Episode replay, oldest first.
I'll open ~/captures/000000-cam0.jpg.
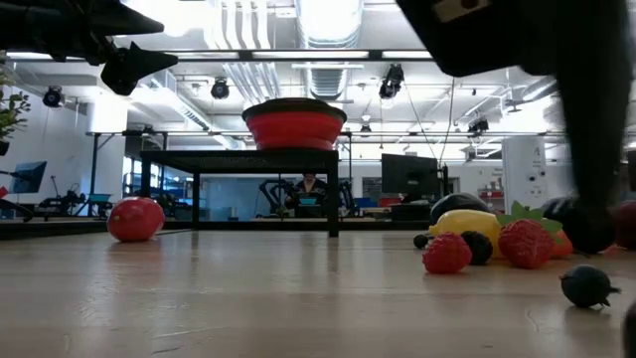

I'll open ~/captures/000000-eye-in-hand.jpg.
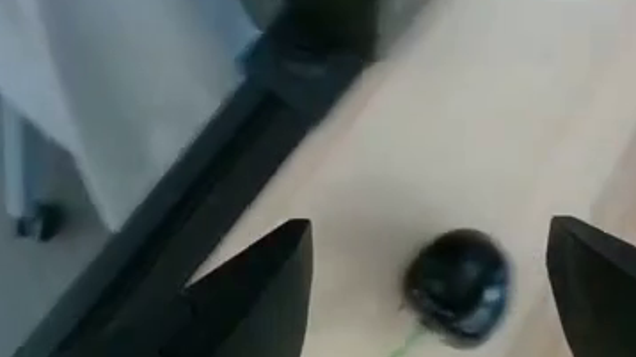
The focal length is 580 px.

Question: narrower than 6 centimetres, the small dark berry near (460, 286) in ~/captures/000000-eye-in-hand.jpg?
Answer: yes

